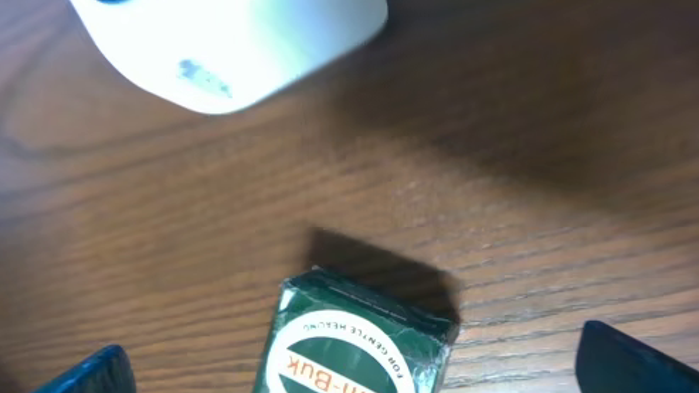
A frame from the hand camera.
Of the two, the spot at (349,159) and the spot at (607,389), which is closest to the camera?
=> spot at (607,389)
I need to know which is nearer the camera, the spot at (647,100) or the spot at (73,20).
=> spot at (647,100)
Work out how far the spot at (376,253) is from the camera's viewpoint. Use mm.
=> 179
